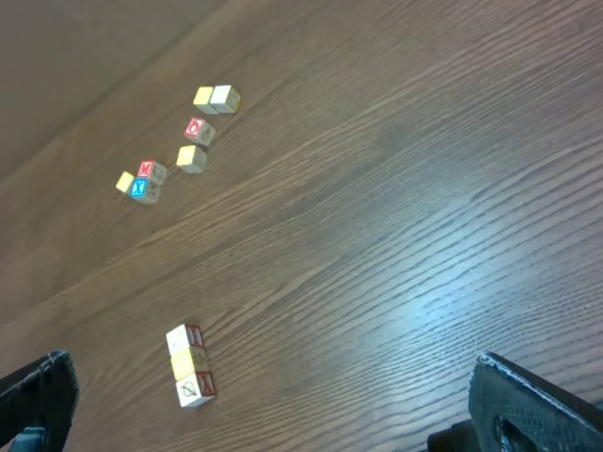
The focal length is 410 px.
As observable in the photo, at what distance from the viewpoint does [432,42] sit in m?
0.49

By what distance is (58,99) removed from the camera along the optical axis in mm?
785

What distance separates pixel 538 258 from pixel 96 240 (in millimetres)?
630

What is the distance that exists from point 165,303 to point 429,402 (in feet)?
1.17

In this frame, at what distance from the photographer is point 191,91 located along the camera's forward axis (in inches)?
26.60

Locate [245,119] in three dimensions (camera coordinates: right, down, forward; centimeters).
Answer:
(-8.3, -15.6, 59.6)

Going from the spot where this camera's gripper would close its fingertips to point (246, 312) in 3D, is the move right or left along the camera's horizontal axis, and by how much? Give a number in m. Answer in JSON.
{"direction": "left", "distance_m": 0.059}

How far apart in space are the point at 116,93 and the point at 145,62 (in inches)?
3.47

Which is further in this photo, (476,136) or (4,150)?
(4,150)

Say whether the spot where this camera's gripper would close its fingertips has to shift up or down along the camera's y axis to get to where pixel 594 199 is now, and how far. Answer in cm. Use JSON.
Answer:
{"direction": "up", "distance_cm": 5.8}

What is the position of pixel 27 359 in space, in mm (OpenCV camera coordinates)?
(-466, 228, 654)

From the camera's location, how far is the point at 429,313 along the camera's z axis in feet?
1.31

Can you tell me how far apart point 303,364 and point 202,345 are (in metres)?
0.14

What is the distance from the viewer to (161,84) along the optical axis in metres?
0.72

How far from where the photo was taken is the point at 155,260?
0.59 meters

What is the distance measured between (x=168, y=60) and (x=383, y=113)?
0.46 meters

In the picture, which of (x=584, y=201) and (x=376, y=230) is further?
(x=376, y=230)

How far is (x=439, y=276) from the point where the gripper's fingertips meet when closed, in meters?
0.34

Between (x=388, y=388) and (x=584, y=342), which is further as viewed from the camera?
(x=388, y=388)

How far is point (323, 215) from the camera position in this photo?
1.597 ft

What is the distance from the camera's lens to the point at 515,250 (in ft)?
1.26

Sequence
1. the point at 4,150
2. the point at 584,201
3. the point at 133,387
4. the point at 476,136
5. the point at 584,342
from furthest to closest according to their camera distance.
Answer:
the point at 4,150 → the point at 133,387 → the point at 476,136 → the point at 584,201 → the point at 584,342

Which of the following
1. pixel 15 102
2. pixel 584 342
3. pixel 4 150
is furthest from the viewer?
pixel 4 150

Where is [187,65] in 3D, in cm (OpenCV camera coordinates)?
(-20.1, -28.3, 70.3)

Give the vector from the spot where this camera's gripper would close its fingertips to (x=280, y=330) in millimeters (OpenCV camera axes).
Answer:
(-17, 85, 370)

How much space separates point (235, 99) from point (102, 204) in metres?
0.31

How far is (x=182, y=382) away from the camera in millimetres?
467
